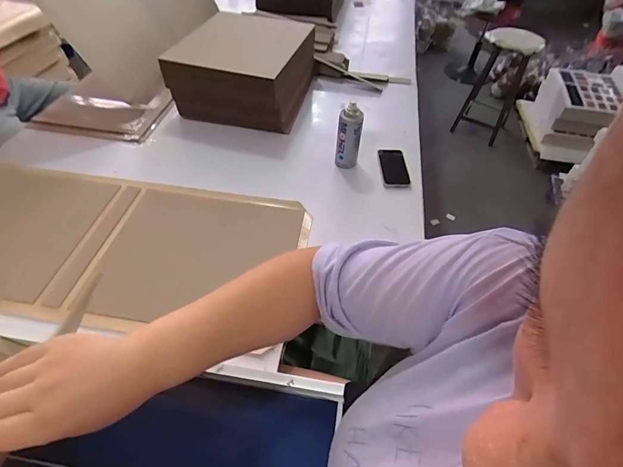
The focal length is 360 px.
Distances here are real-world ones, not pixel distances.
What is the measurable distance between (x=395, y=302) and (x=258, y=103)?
34.56 inches

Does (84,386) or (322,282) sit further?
(322,282)

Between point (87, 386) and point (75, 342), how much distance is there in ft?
0.12

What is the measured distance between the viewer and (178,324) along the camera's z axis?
0.34 metres

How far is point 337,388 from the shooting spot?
23.72 inches

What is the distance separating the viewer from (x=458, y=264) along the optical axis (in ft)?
0.91

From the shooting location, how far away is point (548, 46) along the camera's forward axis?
7.507 feet

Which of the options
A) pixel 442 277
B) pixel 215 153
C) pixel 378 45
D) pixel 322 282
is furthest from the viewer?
pixel 378 45

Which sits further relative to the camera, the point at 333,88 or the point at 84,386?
the point at 333,88

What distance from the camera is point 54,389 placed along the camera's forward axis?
273 mm

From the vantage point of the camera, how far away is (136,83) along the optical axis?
125.9cm

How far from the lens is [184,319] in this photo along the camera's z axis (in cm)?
33.9

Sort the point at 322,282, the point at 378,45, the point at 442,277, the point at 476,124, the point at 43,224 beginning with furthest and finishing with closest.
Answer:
the point at 476,124, the point at 378,45, the point at 43,224, the point at 322,282, the point at 442,277

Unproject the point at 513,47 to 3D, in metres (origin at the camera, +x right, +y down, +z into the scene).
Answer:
(1.129, -1.043, 2.005)

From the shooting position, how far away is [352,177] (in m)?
1.05

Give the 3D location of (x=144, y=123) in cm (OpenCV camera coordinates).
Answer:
(-57.9, -38.3, 124.1)

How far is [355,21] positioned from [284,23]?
0.66 metres

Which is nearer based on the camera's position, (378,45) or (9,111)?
(9,111)

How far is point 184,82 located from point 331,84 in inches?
20.86

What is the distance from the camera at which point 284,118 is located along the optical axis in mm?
1077

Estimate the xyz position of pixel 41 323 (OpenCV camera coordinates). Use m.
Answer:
(-0.517, 0.172, 0.686)

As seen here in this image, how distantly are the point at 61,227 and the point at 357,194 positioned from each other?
32.00 inches
